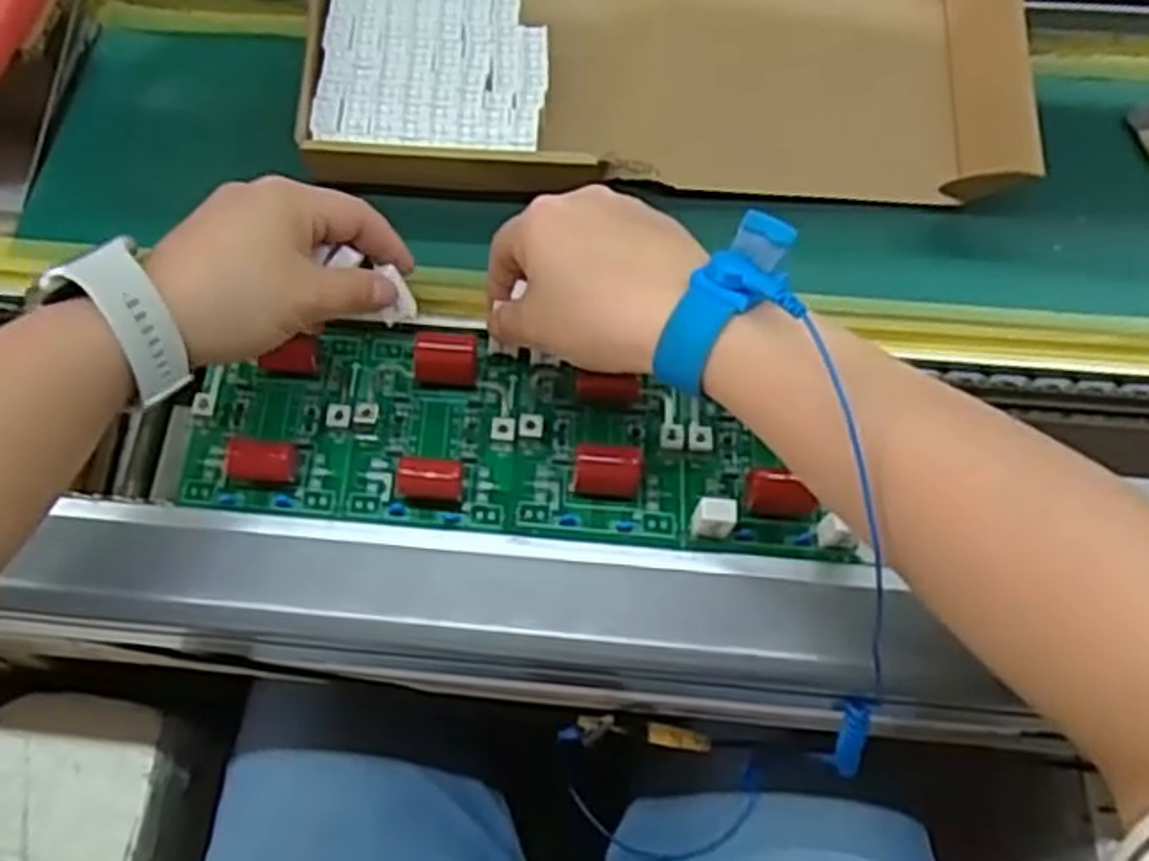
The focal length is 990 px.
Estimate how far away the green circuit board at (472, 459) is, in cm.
43.0
